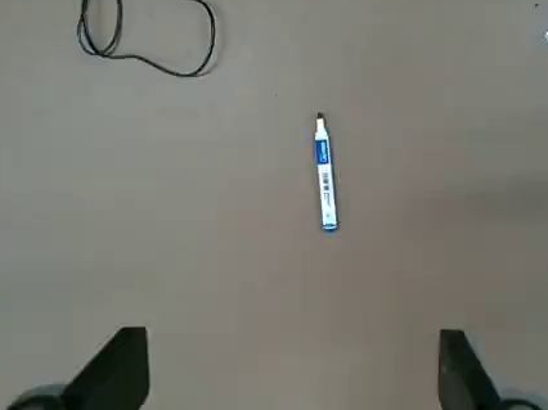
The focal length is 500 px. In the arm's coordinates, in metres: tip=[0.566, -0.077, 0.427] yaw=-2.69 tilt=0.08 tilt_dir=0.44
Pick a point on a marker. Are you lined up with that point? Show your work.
Marker: at (323, 176)
Spot straight below the gripper: (349, 173)
Error right in the picture ≈ -0.029 m
Error up in the picture ≈ -0.003 m
Picture right, in the arm's axes = (cos(yaw), sin(yaw)) = (cos(-2.69), sin(-2.69)) = (-0.900, -0.436)
Picture up, in the arm's axes = (-sin(yaw), cos(yaw)) = (0.436, -0.900)
Move = error right × picture right + error up × picture up = -0.029 × (-0.900, -0.436) + (-0.003) × (0.436, -0.900) = (0.025, 0.015) m
New position = tip + move = (0.566, -0.077) + (0.025, 0.015) = (0.591, -0.062) m
Length of the move = √(0.025² + 0.015²) = 0.029 m
Lined up (within 0.02 m)? 0.029 ≥ 0.02, so no
